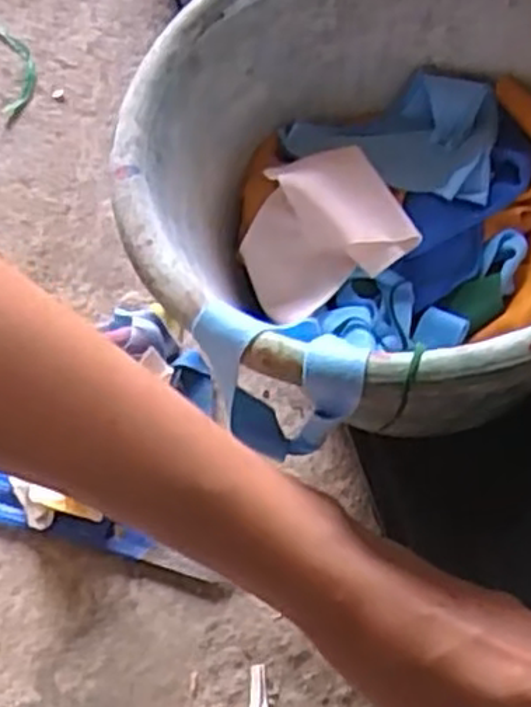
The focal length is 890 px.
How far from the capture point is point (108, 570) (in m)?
0.515

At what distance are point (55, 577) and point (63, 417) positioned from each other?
0.282 meters

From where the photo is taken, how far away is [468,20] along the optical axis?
17.48 inches

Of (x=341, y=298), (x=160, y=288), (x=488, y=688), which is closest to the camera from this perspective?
(x=488, y=688)

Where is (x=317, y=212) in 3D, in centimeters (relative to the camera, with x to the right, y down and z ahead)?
(2.5, -6.8, 42.4)

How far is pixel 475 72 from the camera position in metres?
0.457

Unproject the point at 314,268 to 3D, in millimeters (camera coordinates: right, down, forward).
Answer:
(25, -42, 436)

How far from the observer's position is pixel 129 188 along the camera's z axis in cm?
36.8

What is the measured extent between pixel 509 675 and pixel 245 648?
0.217 meters

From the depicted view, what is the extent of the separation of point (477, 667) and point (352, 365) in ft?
0.361

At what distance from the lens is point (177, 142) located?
1.380 feet

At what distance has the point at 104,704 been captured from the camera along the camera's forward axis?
48.4 cm

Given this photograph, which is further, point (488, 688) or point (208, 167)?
point (208, 167)

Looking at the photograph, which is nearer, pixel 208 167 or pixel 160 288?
pixel 160 288

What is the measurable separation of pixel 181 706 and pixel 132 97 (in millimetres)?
310

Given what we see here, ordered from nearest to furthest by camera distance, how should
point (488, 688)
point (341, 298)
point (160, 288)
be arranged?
1. point (488, 688)
2. point (160, 288)
3. point (341, 298)

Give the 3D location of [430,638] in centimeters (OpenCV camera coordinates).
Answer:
(5.7, 9.7, 30.8)

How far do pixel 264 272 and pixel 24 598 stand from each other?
232 millimetres

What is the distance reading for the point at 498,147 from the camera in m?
0.443

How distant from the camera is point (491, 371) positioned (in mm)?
306

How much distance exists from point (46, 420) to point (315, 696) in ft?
0.938

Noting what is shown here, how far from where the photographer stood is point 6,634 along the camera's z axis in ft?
1.654
